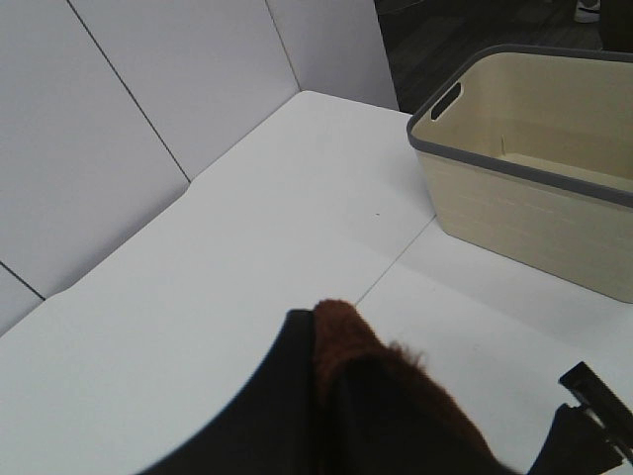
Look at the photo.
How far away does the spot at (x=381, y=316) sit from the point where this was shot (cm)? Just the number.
75.4
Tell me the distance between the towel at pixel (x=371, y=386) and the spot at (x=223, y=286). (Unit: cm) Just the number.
85.7
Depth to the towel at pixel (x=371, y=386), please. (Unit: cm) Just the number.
8.2
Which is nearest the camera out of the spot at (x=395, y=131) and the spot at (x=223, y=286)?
spot at (x=223, y=286)
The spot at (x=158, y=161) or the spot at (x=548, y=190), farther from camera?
spot at (x=158, y=161)
